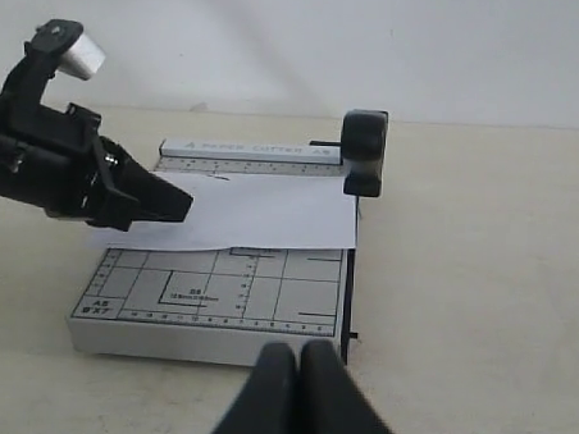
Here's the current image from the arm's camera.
Question: camera to the spot at pixel 492,5 distance pls
Answer: 593 mm

Question: camera to the spot at pixel 315,229 distance pls
Answer: 471 mm

Question: camera to the spot at pixel 559,12 distance pls
Answer: 587 mm

